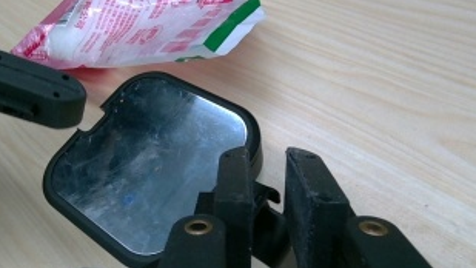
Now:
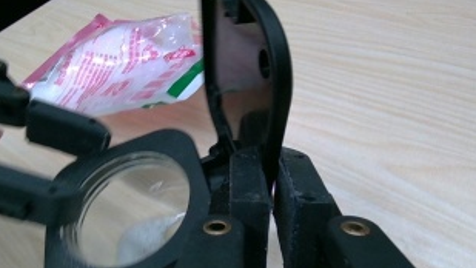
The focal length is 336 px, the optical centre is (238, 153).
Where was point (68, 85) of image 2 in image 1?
[90, 29]
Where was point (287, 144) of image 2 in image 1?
[329, 108]
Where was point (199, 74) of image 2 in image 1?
[239, 25]
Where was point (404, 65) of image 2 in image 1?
[469, 22]
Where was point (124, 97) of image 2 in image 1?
[152, 48]
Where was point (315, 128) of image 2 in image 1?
[361, 92]
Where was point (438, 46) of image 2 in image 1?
out of view
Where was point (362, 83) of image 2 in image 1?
[418, 42]
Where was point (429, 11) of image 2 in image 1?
out of view
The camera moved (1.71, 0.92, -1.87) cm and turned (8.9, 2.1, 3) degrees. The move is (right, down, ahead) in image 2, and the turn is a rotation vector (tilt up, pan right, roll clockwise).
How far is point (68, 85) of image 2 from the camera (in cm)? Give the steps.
In image 1: (90, 29)
Lens distortion: small
Without the rotation = (90, 29) rotated by (-8.9, -2.1, -3) degrees = (77, 92)
Parallax in x = 77 - 68 = 9 px, too small to triangulate
Estimated depth: about 30.0 cm
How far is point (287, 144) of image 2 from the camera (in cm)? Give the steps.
In image 1: (329, 108)
Lens distortion: small
Without the rotation = (329, 108) rotated by (-8.9, -2.1, -3) degrees = (314, 156)
Parallax in x = 314 - 287 = 27 px
Pixels from centre = 314 - 238 = 76 px
Depth = (focal length * move right - pixels from centre * move ahead) / parallax = (336 * 1.71 - 76 * (-1.87)) / 27 = (574.56 - (-142.12)) / 27 = 716.68 / 27 = 26.5 cm
